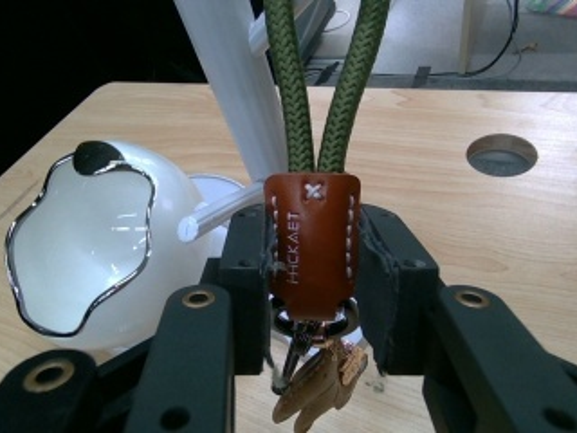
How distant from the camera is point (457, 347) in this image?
0.207 ft

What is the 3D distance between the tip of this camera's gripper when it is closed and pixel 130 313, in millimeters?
144

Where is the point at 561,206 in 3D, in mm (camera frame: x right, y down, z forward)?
(184, -7, 266)

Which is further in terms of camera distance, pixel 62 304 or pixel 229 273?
pixel 62 304

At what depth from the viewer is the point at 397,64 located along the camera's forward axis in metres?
1.402

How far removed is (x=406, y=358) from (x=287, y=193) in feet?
0.136

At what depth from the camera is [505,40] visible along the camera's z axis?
129.5cm

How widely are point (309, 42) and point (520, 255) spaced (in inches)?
61.53

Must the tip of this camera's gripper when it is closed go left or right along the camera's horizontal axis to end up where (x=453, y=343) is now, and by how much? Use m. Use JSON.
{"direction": "right", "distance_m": 0.021}

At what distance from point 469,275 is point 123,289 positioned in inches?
8.18

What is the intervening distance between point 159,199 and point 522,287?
0.221 m

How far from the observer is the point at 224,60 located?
0.113 m

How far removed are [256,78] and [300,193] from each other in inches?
2.00

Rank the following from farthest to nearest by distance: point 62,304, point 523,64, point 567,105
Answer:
point 523,64
point 567,105
point 62,304

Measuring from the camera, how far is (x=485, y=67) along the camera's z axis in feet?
4.053

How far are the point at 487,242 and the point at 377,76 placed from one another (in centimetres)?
124.0

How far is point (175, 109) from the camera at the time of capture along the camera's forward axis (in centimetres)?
48.2

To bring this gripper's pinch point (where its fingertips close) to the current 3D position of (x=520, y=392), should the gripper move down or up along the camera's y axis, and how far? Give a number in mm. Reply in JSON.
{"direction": "down", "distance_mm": 17}

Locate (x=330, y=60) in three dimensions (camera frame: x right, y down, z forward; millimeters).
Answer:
(172, -635, 1595)

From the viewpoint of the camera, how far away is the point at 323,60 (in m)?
1.609

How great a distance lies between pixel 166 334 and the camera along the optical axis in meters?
0.061

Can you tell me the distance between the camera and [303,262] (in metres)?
0.088

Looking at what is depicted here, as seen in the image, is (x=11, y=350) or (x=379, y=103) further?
(x=379, y=103)

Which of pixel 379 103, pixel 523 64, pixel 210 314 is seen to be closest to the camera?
pixel 210 314

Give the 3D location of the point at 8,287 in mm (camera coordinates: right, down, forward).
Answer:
(-259, 66, 355)

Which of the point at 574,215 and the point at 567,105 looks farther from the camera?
the point at 567,105

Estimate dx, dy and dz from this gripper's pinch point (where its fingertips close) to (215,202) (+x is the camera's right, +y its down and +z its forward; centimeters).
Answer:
(-2.9, -1.1, 0.8)
